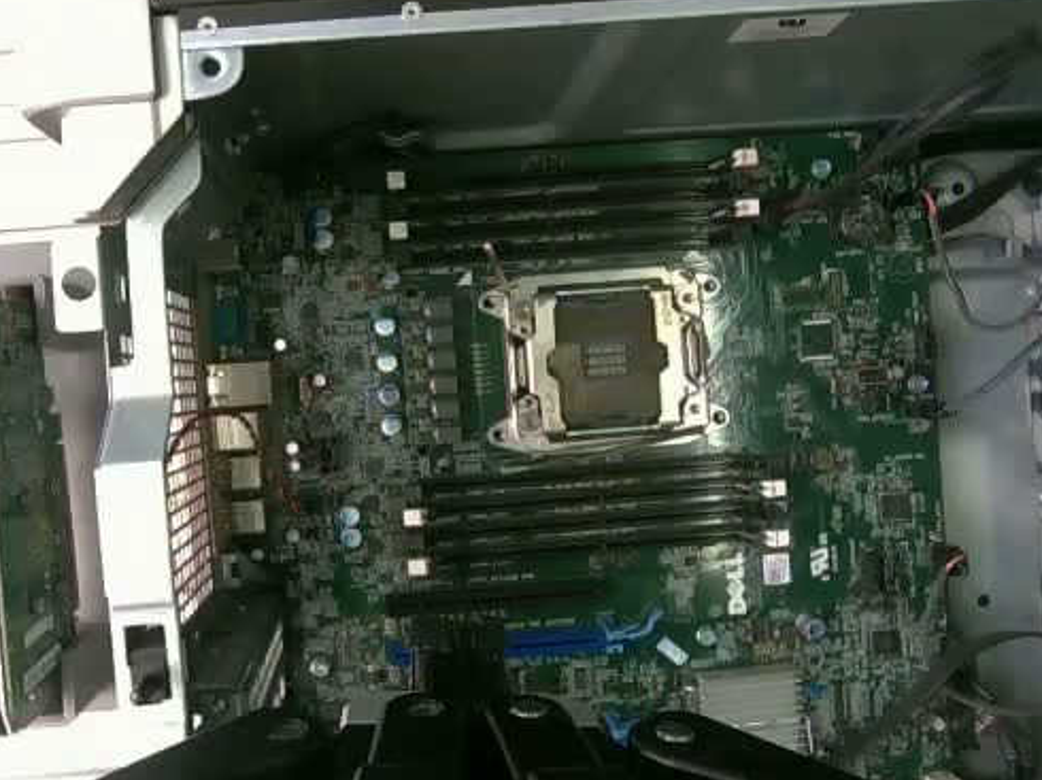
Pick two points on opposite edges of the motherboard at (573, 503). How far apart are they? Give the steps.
True span ≈ 23.6 cm
Endpoints: (556, 150), (583, 702)
Span in pixels = sqrt((583 - 556)^2 + (702 - 150)^2) = 553 px
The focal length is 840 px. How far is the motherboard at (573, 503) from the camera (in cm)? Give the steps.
Depth = focal length * true span / span in pixels = 840 * 23.6 / 553 = 35.8 cm
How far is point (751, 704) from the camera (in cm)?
35.1
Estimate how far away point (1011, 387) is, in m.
0.363
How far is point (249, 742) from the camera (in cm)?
9.7
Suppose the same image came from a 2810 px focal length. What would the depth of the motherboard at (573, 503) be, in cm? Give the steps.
Depth = focal length * true span / span in pixels = 2810 * 23.6 / 553 = 119.9 cm
